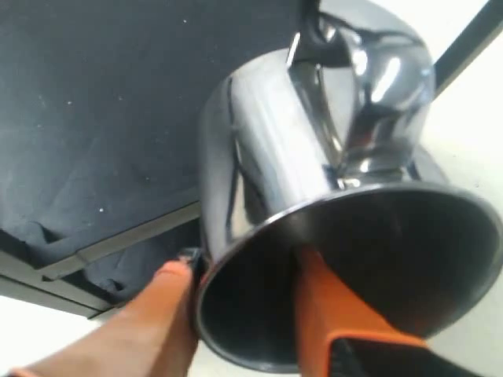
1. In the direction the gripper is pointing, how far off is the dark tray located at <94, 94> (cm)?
10.1 cm
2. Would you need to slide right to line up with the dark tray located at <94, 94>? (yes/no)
no
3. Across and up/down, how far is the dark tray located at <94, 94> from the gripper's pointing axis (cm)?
left 7.8 cm and up 4.0 cm
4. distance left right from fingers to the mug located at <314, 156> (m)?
right 0.014 m
